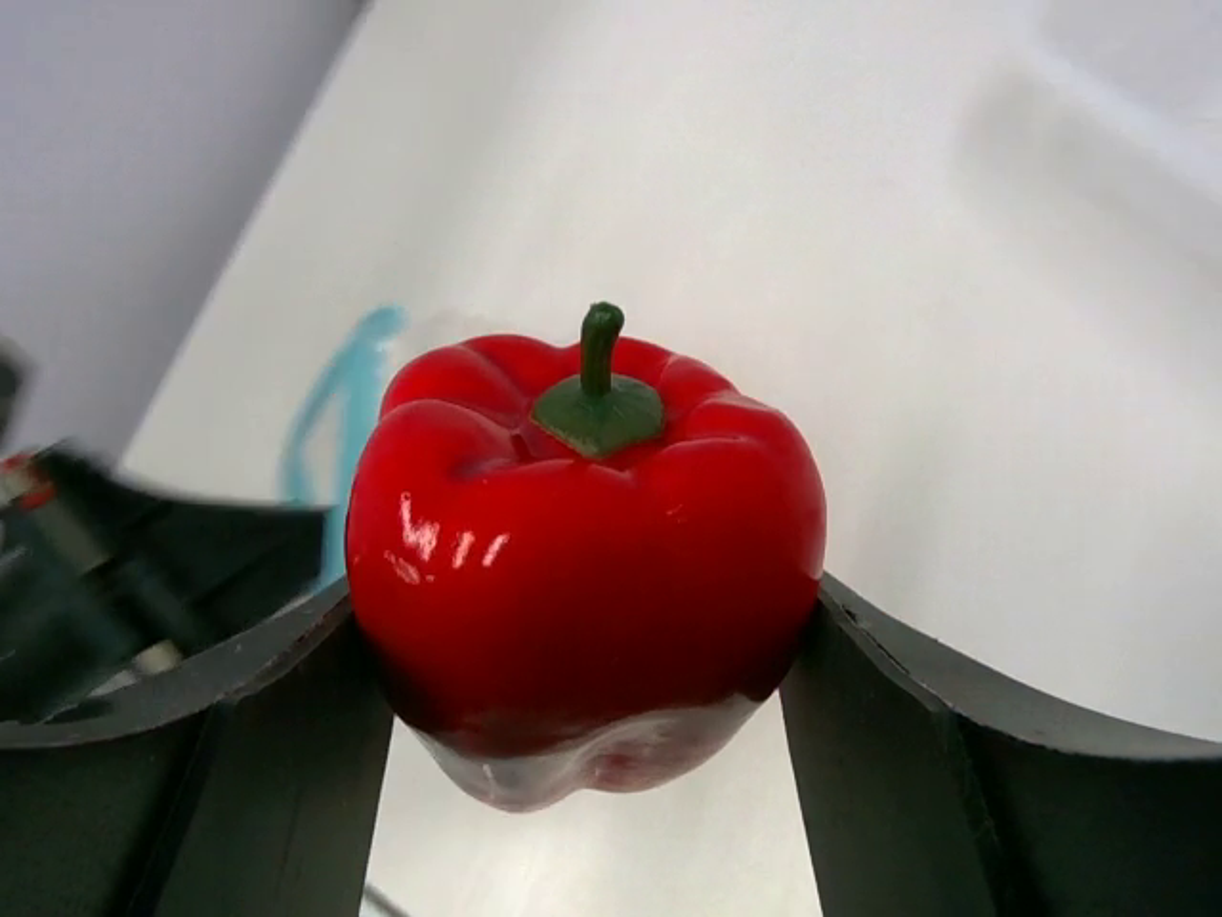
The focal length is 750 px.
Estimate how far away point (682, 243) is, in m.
0.462
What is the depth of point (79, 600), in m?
0.256
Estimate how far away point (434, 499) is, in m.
0.097
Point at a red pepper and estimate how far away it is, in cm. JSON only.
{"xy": [587, 543], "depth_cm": 9.5}
